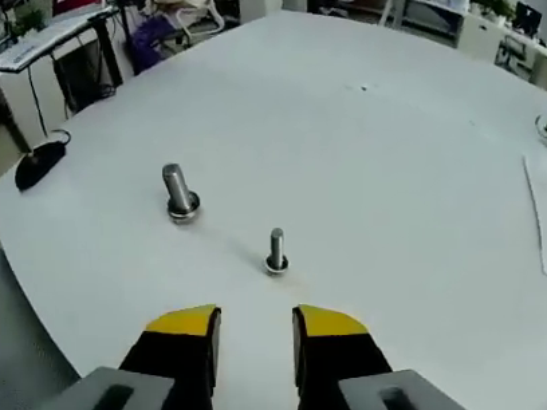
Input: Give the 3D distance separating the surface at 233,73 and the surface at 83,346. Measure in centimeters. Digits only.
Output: 54
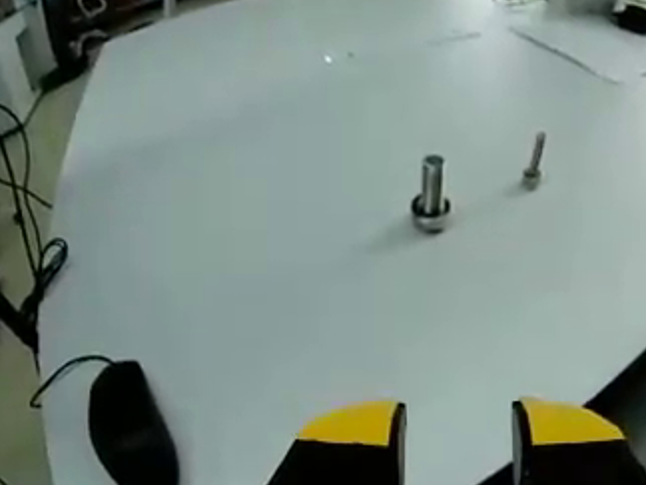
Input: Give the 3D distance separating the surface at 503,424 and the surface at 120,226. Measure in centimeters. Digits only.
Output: 41
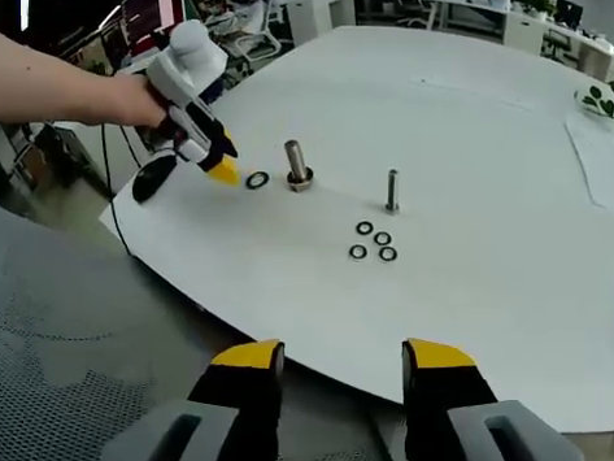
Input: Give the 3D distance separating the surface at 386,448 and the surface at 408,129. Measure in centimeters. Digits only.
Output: 43
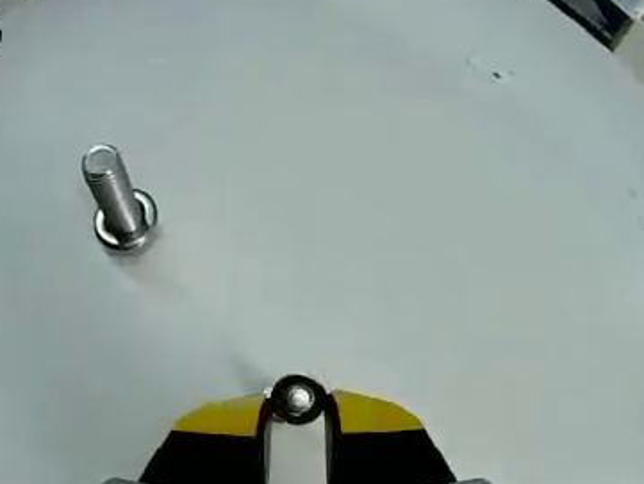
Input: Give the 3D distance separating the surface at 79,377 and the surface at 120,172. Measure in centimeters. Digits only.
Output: 11
